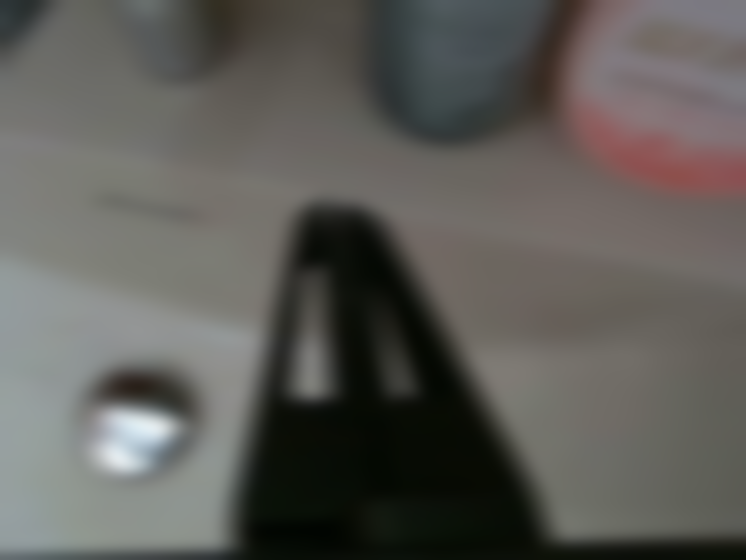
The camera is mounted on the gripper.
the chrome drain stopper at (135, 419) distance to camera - 13.2 inches
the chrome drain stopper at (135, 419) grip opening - 2.6 inches
